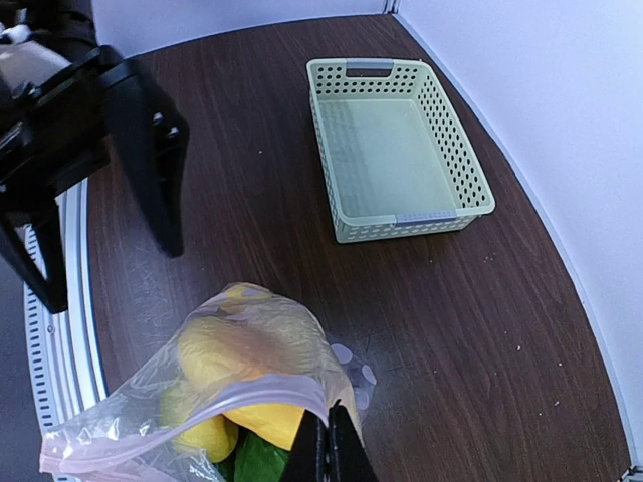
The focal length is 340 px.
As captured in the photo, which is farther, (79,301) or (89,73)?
(79,301)

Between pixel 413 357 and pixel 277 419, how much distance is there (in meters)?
0.300

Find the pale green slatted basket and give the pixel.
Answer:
[396,151]

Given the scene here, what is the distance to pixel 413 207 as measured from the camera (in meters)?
0.482

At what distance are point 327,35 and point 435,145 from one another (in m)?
0.357

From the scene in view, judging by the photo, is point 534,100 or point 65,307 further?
point 534,100

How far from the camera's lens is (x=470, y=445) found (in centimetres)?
35.3

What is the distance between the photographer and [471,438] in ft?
1.172

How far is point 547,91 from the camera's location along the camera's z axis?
445 mm

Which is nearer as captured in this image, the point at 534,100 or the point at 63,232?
the point at 63,232

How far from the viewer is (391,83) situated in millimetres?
538

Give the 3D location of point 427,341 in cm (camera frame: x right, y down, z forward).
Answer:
(12.8, 13.0, 40.6)

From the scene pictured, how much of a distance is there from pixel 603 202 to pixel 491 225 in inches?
7.63

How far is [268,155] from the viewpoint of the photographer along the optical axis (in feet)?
1.636

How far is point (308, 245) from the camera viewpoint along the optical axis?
1.460 ft

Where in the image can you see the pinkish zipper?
(218, 403)

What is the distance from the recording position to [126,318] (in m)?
0.379

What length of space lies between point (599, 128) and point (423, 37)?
1.563 ft

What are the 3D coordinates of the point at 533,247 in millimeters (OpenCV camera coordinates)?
(335, 14, 481)
